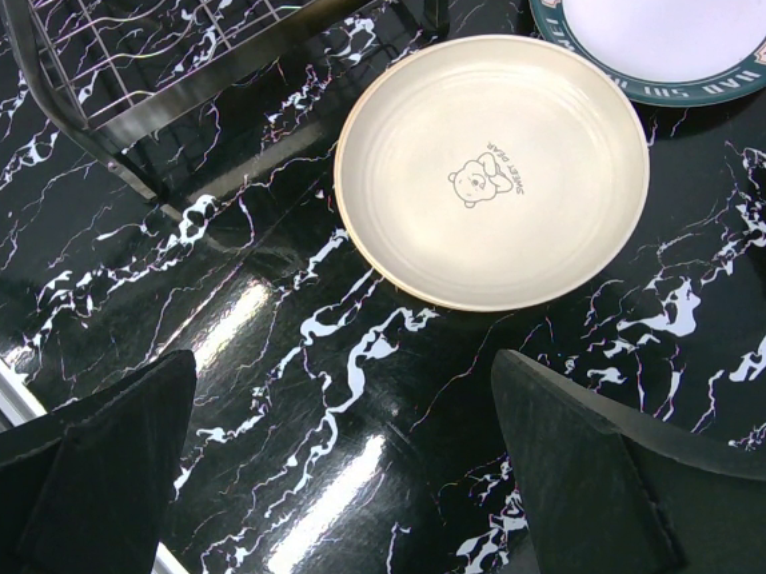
From the viewpoint of this photo, the bear-print cream plate located at (493,159) is 14 inches away.
The estimated width of the bear-print cream plate located at (493,159) is 8 inches.
